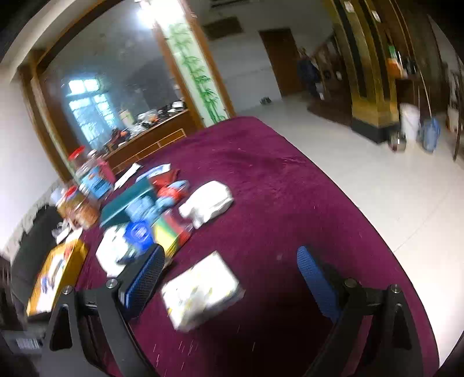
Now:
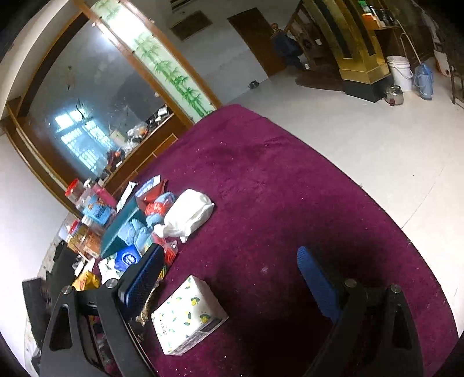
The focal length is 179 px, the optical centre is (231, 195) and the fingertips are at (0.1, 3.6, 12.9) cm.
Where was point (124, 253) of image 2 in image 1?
[135, 226]
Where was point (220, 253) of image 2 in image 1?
[237, 242]
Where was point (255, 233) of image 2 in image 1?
[272, 229]
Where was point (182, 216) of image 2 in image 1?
[206, 202]
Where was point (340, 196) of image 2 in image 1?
[345, 211]
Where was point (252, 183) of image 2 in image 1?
[270, 188]
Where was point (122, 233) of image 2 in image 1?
[131, 208]
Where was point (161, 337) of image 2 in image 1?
[171, 311]
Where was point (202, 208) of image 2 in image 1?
[225, 200]
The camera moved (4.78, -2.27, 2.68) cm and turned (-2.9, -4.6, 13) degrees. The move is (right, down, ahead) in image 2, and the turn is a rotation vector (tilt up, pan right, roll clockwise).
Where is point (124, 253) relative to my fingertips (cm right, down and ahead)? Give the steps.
In image 1: (135, 226)
Lens distortion: too large to triangulate
Depth by eye ≈ 22.2 cm
Right of the camera ≈ -15.9 cm
Down from the camera ≈ 8.7 cm
From the fingertips = (right, down, depth) - fingertips = (-15.9, 8.7, 22.2) - (0.1, 3.6, 12.9) = (-16.0, 5.1, 9.3) cm
Between the fingers? no
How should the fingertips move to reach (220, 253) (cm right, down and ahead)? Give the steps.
In image 1: (237, 242)
Lens distortion: small
Without the rotation = (237, 242) rotated by (2.9, 4.6, -13) degrees = (261, 229)
Parallax in x = 261 - 220 = 41 px
Pixels from centre = 261 - 231 = 30 px
Depth = (focal length · move right - pixels from centre · move ahead) / parallax = (179 · 4.78 - 30 · 2.68) / 41 = (855.62 - 80.4) / 41 = 775.22 / 41 = 18.9 cm
Right of the camera ≈ -1.1 cm
Down from the camera ≈ 6.3 cm
From the fingertips = (right, down, depth) - fingertips = (-1.1, 6.3, 18.9) - (0.1, 3.6, 12.9) = (-1.2, 2.7, 6.0) cm
Between the fingers? no
